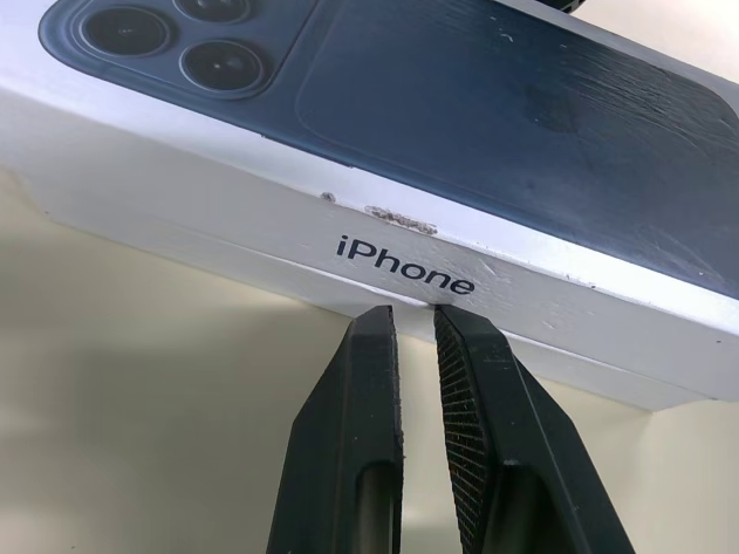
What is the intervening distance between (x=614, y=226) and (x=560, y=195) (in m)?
0.013

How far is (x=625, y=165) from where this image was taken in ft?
0.351

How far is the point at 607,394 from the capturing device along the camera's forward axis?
0.125 metres

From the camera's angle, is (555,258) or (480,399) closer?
(480,399)

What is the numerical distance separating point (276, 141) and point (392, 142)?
0.073ft

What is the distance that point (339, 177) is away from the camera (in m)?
0.083

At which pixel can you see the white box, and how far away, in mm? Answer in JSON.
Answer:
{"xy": [349, 302], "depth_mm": 112}

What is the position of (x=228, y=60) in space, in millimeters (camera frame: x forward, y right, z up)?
(91, -28, 43)

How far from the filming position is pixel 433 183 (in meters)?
0.087

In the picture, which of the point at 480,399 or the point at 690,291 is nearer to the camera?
the point at 480,399

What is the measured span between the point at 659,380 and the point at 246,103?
0.367 feet

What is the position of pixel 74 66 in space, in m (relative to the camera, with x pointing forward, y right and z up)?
(0.081, -0.052, 0.038)

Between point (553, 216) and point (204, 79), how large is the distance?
2.86 inches

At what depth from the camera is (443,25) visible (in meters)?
0.115

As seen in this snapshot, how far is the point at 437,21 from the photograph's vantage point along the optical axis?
0.376 feet

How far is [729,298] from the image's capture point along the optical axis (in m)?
0.093

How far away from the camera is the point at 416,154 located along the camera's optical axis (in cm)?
9.0

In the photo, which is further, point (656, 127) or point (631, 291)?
point (656, 127)
